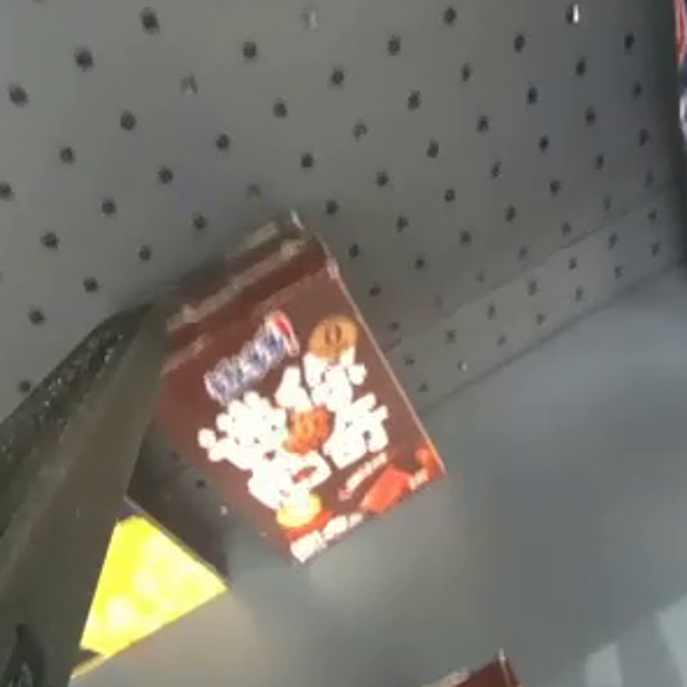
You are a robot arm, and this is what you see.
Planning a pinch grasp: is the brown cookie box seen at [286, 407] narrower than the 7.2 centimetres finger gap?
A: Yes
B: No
B: No
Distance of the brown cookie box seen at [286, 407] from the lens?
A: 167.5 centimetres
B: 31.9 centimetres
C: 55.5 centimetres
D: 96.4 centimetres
B: 31.9 centimetres
